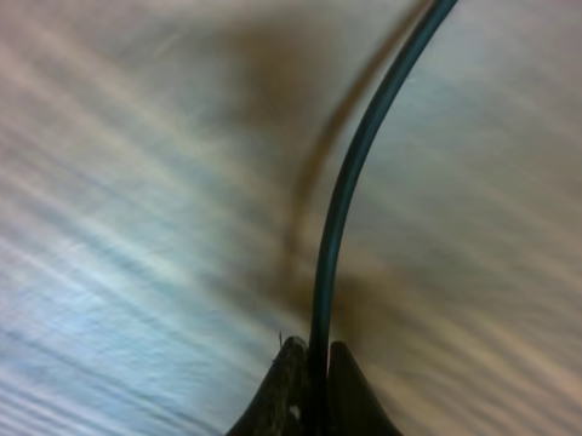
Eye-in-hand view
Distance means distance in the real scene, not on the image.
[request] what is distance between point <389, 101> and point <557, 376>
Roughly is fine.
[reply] Just about 10 cm.
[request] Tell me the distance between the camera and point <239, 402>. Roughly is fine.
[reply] Depth: 12 cm.
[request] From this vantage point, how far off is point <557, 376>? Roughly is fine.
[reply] 12 cm.
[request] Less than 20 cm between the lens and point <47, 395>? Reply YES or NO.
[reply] YES
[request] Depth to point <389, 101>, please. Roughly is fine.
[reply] 10 cm.
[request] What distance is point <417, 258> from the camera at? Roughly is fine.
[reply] It's about 11 cm away.
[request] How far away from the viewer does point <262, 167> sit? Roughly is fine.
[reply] Its depth is about 10 cm.
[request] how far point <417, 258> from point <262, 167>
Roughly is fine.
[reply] Approximately 5 cm.
